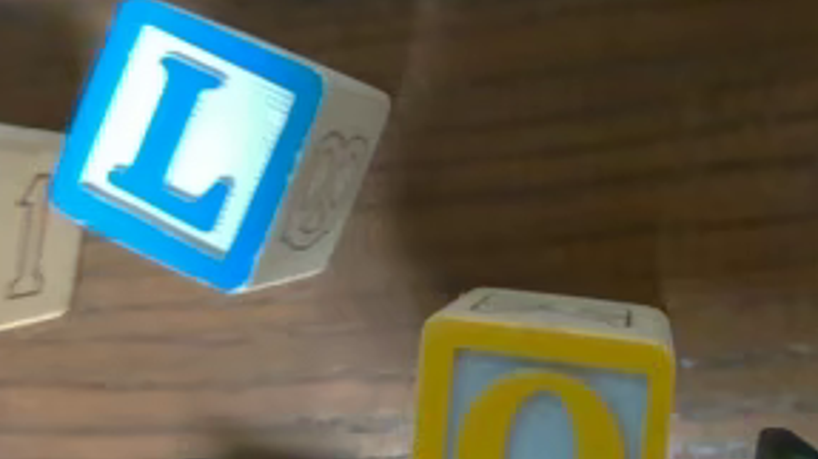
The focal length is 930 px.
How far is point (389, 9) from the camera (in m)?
0.143
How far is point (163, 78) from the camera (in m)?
0.117
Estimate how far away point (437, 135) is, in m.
0.141
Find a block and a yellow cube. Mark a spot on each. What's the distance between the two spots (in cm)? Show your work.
Block: at (220, 141), depth: about 11.5 cm
Yellow cube: at (542, 414), depth: about 10.6 cm
Gap across the image: about 5.1 cm
Depth gap = 11.5 - 10.6 = 0.9 cm
Total distance = sqrt(gap across the image^2 + depth gap^2) = sqrt(5.1^2 + 0.9^2) = 5.2 cm
